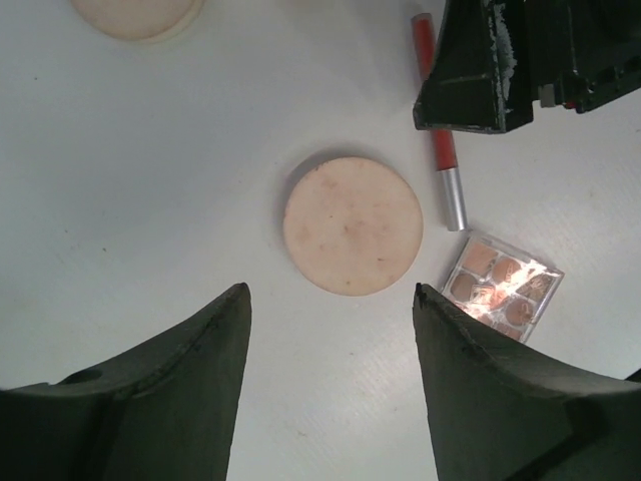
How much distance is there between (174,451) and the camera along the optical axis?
0.079 m

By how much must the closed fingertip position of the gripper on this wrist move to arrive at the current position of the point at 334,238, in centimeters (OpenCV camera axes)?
(0.5, -1.9, 12.9)

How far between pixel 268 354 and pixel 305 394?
1.58 inches

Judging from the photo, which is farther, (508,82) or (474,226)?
(474,226)

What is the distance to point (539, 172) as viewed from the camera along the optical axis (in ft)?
0.899

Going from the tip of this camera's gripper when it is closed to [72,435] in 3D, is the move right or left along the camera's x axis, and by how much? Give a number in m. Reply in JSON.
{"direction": "left", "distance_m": 0.033}

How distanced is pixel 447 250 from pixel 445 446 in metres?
0.196

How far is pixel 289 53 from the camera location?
10.70 inches

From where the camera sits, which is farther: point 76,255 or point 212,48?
point 76,255

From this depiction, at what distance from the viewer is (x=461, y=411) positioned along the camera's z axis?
90mm

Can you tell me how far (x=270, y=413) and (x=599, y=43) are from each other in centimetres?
29.1

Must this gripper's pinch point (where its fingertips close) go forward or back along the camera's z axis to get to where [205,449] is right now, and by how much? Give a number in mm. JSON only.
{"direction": "back", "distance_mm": 53}

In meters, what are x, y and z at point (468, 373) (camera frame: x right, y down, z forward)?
(0.030, 0.027, 0.085)

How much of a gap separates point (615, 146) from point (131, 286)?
337 millimetres

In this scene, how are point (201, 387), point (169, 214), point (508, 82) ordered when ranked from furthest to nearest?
point (169, 214), point (508, 82), point (201, 387)

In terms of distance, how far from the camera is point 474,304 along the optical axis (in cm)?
28.7

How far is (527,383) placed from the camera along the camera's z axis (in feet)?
0.213

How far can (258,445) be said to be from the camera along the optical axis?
1.051 feet

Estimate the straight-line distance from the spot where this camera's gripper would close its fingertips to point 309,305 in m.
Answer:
0.153

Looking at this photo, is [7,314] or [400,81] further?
[7,314]

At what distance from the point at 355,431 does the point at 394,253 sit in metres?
0.138

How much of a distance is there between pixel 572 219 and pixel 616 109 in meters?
0.074

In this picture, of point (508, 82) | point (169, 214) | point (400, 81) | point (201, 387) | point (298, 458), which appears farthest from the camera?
point (298, 458)

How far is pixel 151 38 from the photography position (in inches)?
10.49

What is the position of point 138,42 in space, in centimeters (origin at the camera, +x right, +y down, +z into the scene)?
(-11.5, -12.6, 27.6)

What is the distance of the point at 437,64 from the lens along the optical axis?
8.26 inches

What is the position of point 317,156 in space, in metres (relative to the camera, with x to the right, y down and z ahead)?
(-0.001, -0.055, 0.282)
